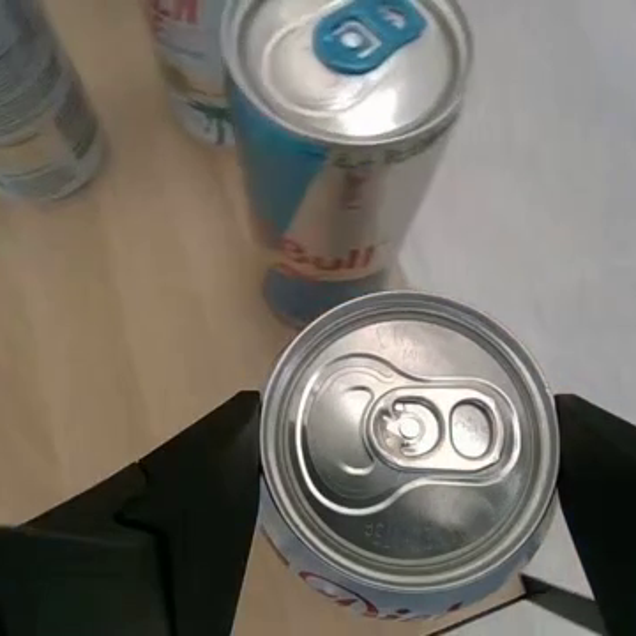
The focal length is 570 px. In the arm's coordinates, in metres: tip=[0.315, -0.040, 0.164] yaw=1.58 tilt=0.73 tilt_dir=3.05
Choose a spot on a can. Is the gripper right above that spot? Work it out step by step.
Can: at (412, 435)
Where the gripper would land: (410, 418)
Error right in the image ≈ -0.001 m
Error up in the image ≈ -0.005 m
Image right, in the arm's axes = (cos(yaw), sin(yaw)) = (cos(1.58), sin(1.58)) = (-0.009, 1.000)
Image up, in the arm's axes = (-sin(yaw), cos(yaw)) = (-1.000, -0.009)
Move = error right · image right + error up · image up = -0.001 · (-0.009, 1.000) + (-0.005) · (-1.000, -0.009) = (0.005, -0.001) m
Goal = tip + move = (0.315, -0.040) + (0.005, -0.001) = (0.320, -0.041) m
Distance to move = √(0.005² + (-0.001)²) = 0.005 m
Lined up (within 0.02 m)? 0.005 < 0.02, so yes
